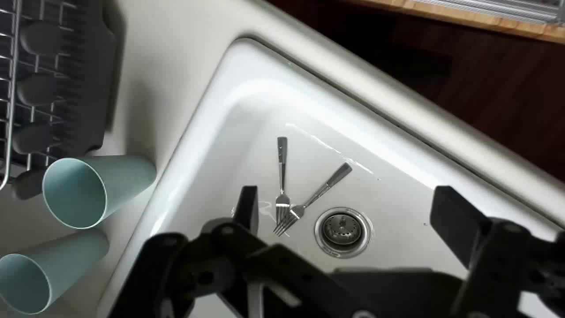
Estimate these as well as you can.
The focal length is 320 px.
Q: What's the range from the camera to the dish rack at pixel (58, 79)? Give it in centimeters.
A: 44.1 centimeters
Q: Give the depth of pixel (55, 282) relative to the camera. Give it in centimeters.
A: 43.6 centimeters
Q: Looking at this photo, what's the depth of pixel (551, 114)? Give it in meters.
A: 1.309 meters
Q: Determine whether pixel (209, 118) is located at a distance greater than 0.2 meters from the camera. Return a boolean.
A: true
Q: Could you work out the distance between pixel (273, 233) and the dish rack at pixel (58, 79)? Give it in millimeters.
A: 466 millimeters
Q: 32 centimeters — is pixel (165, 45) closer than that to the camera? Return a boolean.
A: false
